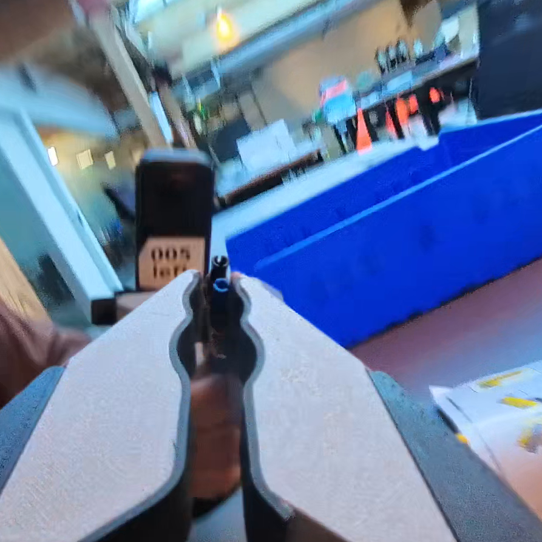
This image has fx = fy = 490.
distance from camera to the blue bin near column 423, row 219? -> Depth: 39.7 cm.
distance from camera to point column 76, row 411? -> Depth: 7.9 cm.
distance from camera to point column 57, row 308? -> Depth: 453.5 cm.
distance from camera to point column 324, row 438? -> Depth: 7.9 cm.
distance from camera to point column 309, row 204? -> Depth: 58.3 cm.
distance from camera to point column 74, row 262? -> Depth: 464.5 cm.
